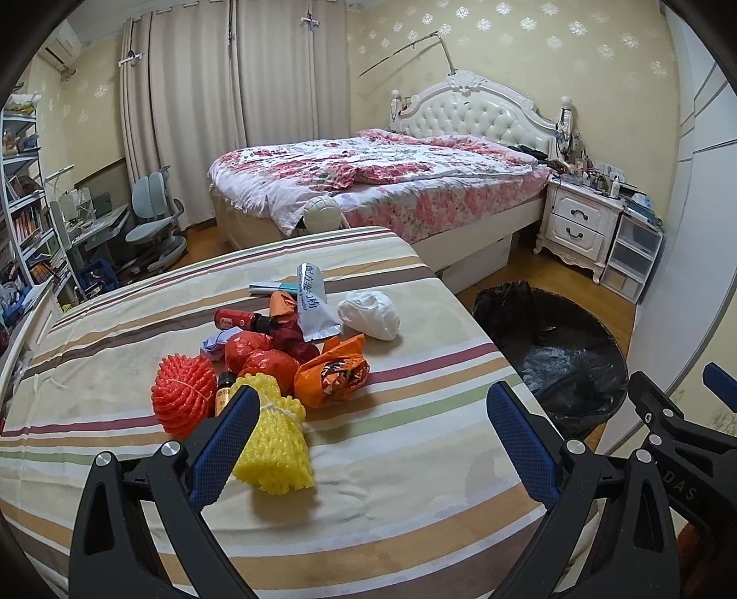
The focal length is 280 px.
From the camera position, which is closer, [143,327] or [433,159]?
[143,327]

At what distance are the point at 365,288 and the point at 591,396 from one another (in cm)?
36.3

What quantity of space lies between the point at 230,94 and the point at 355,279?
9.286 ft

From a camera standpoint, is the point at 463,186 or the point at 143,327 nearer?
the point at 143,327

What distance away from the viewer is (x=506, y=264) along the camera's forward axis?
158.9 cm

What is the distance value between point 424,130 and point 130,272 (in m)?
2.977

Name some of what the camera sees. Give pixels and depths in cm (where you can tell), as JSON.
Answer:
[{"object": "yellow foam net", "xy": [272, 442]}, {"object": "orange wrapper", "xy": [333, 376], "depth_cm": 18.2}, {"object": "red foam net", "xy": [184, 398]}, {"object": "crumpled white wad", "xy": [371, 316], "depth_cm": 24.0}, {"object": "striped table", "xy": [392, 460], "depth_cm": 16.7}]

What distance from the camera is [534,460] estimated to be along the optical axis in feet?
0.219

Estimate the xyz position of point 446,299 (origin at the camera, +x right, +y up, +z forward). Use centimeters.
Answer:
(8.3, 1.2, 30.9)

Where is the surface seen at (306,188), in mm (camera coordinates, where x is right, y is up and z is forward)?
(-174, 324, 688)

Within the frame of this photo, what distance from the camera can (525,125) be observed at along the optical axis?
5.180 feet

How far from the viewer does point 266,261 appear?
399 mm

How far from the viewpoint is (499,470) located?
6.10 inches

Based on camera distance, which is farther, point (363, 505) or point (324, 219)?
point (324, 219)

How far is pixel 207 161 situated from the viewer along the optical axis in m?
2.087

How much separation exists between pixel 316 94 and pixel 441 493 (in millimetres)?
3376

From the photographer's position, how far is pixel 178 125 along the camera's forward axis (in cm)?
169.3

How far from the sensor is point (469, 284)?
141.0 centimetres
